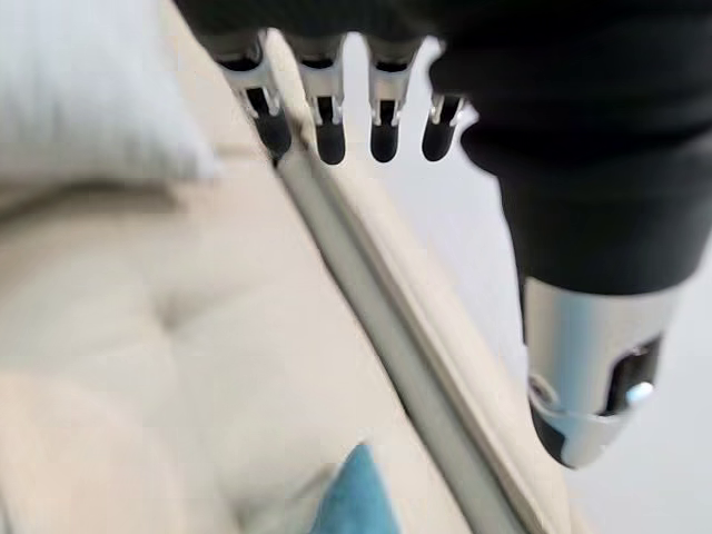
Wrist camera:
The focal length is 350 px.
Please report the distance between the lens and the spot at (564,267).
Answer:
62 millimetres.
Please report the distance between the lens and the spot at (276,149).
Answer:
174 millimetres.
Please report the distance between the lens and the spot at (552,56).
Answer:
44 millimetres.
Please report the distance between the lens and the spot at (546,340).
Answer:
76 millimetres.
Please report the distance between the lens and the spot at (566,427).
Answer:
87 millimetres.
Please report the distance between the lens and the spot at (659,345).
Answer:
68 millimetres.
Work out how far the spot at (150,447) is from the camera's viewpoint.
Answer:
180 millimetres.
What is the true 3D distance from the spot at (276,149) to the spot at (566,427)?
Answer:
164 millimetres.
